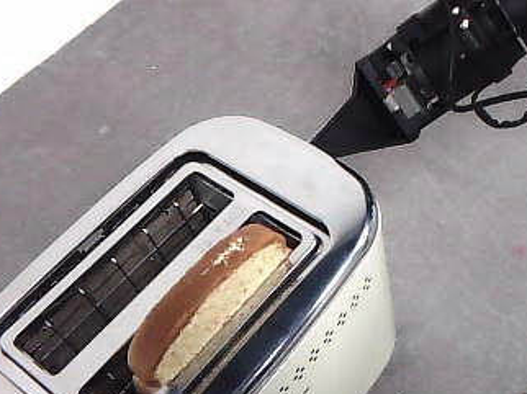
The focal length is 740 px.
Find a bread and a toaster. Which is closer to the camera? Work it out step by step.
Bread: at (205, 299), depth ≈ 34.7 cm
Toaster: at (35, 375), depth ≈ 38.5 cm
Compare the depths: 34.7 < 38.5
Closer: bread
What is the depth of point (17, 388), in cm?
38.3
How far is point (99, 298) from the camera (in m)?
0.42
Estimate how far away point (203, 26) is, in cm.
79.1
